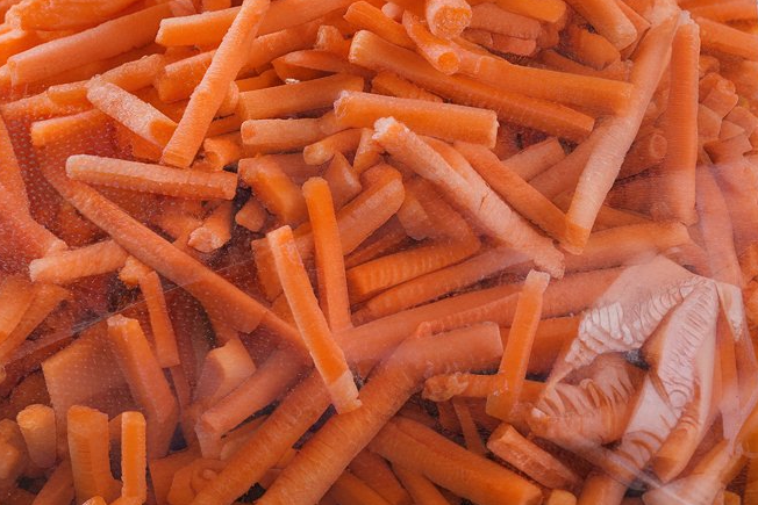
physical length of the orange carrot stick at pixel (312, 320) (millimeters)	50
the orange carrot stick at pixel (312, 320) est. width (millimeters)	7
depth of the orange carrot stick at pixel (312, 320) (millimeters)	558
